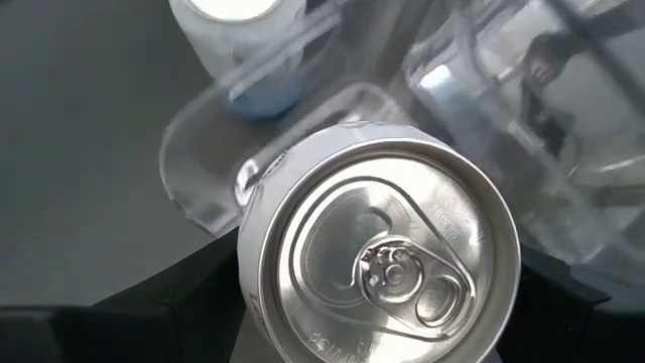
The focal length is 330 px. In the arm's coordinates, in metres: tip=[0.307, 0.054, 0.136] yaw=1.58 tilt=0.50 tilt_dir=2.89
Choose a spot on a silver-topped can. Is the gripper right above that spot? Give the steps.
Silver-topped can: pixel (378, 245)
Going straight down, the gripper lands at: (355, 242)
Error right in the image ~ -0.004 m
Error up in the image ~ 0.001 m
Image right, in the arm's axes = (cos(yaw), sin(yaw)) = (cos(1.58), sin(1.58)) = (-0.009, 1.000)
Image up, in the arm's axes = (-sin(yaw), cos(yaw)) = (-1.000, -0.009)
Move = error right * image right + error up * image up = -0.004 * (-0.009, 1.000) + 0.001 * (-1.000, -0.009) = (-0.001, -0.004) m
New position = tip + move = (0.307, 0.054) + (-0.001, -0.004) = (0.306, 0.050) m
Distance to move = sqrt((-0.001)**2 + (-0.004)**2) = 0.004 m
Lined up (within 0.02 m)? 0.004 < 0.02, so yes
